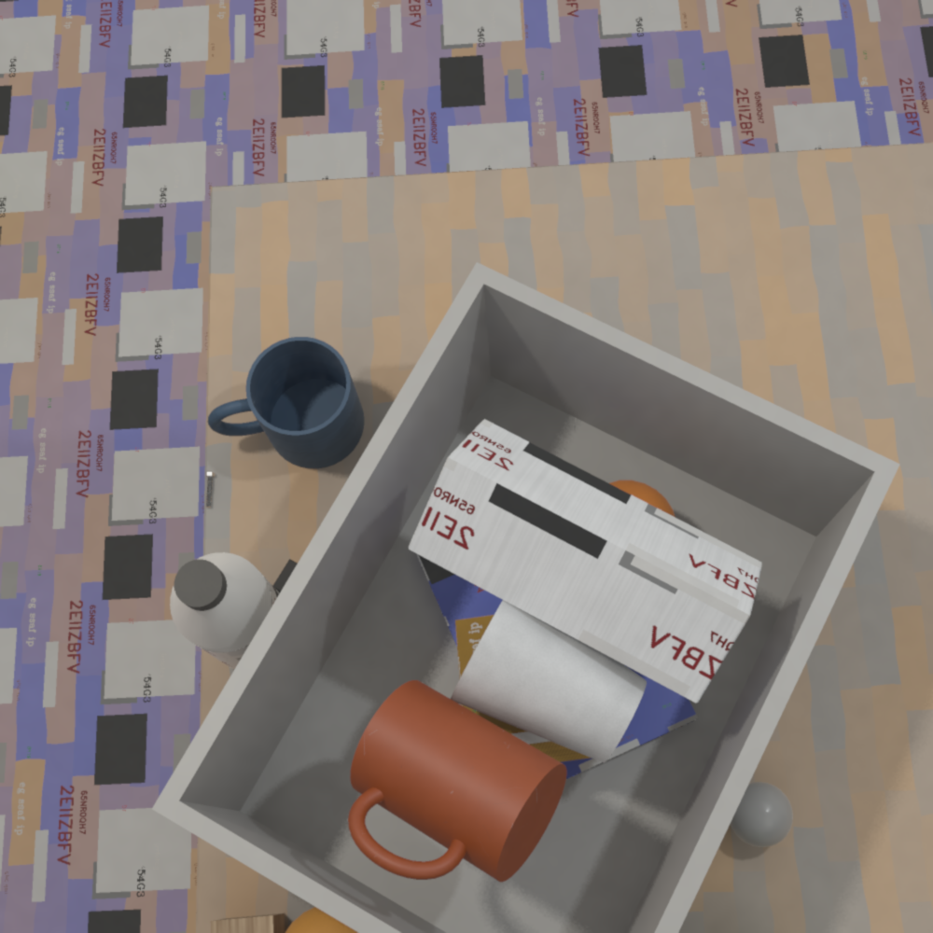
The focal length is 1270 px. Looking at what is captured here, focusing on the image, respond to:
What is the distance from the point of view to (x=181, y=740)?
1836 millimetres

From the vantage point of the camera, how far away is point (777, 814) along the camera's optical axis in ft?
2.799

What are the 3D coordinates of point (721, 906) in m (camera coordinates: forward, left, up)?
(0.877, -0.176, -0.304)

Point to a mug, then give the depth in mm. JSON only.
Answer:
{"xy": [299, 401], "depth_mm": 998}

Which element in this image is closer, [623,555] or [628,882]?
[623,555]

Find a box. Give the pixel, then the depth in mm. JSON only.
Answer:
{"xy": [588, 559], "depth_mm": 744}

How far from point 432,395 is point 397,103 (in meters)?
1.403

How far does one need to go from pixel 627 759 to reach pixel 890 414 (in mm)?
334

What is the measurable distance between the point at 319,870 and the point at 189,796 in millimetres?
104

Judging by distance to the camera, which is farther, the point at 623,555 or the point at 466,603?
the point at 466,603

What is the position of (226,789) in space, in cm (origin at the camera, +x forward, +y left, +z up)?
(84.1, 15.9, -21.4)

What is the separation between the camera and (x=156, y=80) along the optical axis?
7.117 feet

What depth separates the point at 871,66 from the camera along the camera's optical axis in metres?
2.114

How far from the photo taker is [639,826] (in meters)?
0.892

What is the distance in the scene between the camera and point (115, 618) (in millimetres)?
1894

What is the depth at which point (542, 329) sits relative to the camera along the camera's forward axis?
85.8cm

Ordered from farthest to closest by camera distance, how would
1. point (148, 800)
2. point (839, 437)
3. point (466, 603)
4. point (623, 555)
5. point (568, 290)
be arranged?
1. point (148, 800)
2. point (568, 290)
3. point (466, 603)
4. point (839, 437)
5. point (623, 555)

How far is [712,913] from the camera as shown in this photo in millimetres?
876

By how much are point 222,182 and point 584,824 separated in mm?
1492
